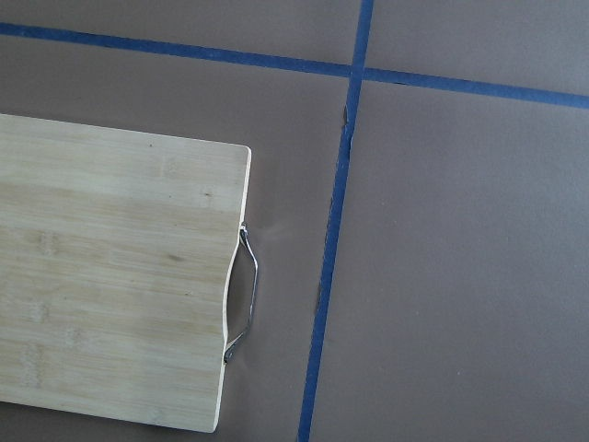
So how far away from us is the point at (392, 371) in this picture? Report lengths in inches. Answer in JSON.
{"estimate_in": 14.3}
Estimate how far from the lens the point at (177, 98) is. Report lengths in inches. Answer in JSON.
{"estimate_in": 14.3}
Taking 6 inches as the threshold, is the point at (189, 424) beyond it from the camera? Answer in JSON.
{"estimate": true}
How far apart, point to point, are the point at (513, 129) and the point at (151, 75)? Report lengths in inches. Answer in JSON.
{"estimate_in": 12.2}
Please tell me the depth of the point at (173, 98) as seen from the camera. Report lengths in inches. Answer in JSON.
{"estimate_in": 14.3}
